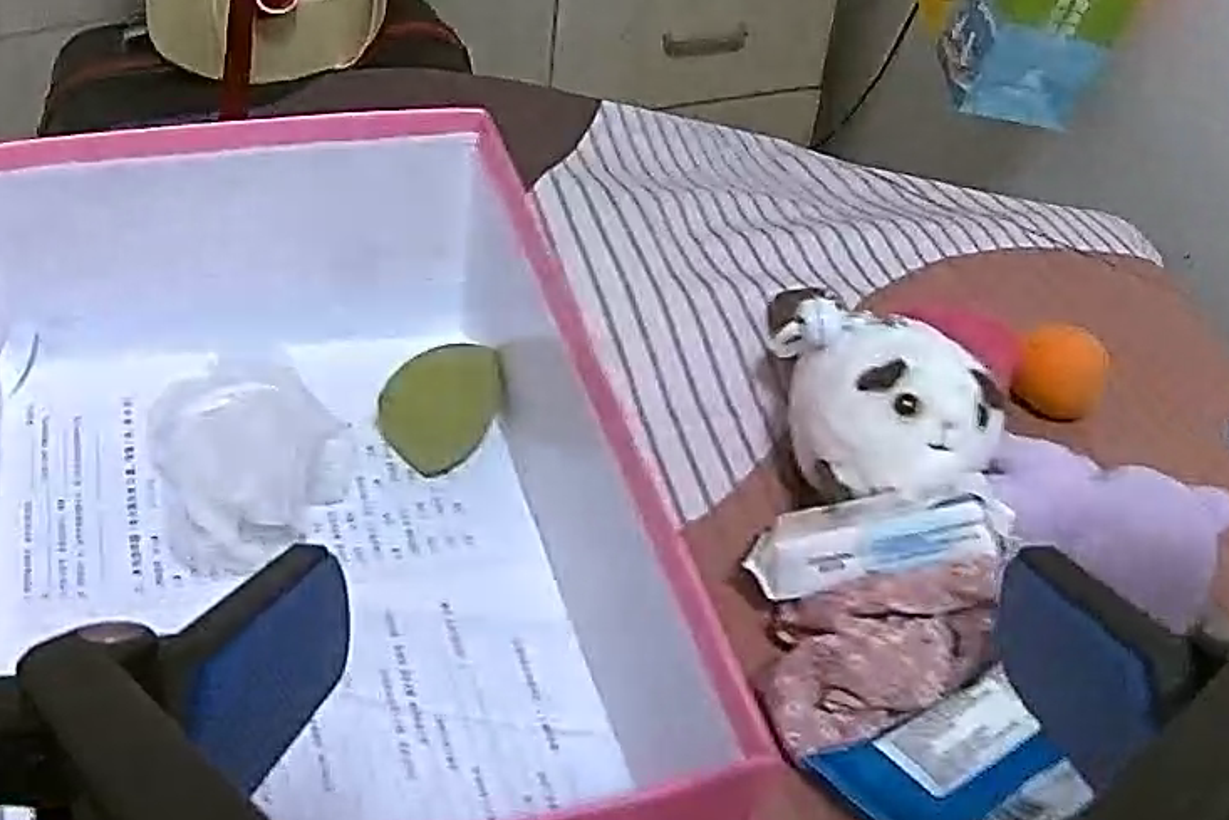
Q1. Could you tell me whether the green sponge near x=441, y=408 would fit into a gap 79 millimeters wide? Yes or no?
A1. Yes

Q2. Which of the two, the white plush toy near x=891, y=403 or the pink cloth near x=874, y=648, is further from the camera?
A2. The white plush toy is the farther one.

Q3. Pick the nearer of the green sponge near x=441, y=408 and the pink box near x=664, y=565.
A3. I'd say the pink box.

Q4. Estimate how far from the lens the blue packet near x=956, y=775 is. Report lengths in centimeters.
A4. 35.6 centimeters from the camera.

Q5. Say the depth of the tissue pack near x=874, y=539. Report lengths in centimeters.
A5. Its depth is about 40.1 centimeters.

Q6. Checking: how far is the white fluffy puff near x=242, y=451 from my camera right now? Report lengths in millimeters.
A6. 392 millimeters.

